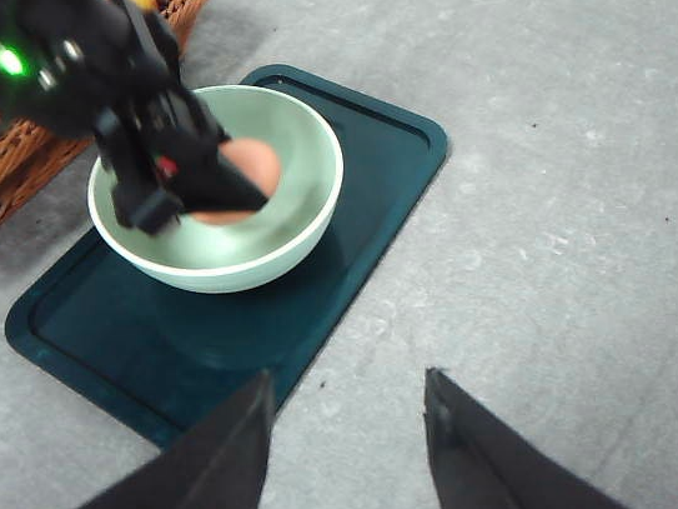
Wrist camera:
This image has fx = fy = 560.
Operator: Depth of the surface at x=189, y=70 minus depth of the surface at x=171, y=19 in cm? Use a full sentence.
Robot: The difference in camera distance, the surface at x=189, y=70 minus the surface at x=171, y=19, is 7.1 cm.
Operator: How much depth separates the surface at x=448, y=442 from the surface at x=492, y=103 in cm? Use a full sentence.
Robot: With the surface at x=448, y=442 set to zero depth, the surface at x=492, y=103 sits at 31.3 cm.
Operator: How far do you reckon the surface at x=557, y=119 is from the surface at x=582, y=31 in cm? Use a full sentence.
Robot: The actual distance between the surface at x=557, y=119 and the surface at x=582, y=31 is close to 10.6 cm.
